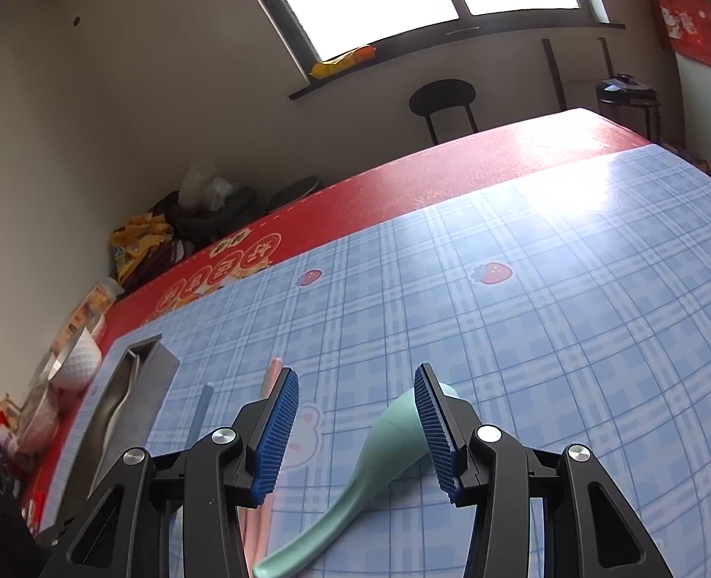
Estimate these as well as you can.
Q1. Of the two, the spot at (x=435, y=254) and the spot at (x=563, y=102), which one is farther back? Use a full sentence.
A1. From the camera's viewpoint, the farther of the spot at (x=435, y=254) and the spot at (x=563, y=102) is the spot at (x=563, y=102).

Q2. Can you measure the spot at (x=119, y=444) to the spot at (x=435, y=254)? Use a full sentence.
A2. distance from the spot at (x=119, y=444) to the spot at (x=435, y=254) is roughly 33.8 centimetres

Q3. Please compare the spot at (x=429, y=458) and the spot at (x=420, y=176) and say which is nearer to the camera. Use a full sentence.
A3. Out of the spot at (x=429, y=458) and the spot at (x=420, y=176), closest to the camera is the spot at (x=429, y=458).

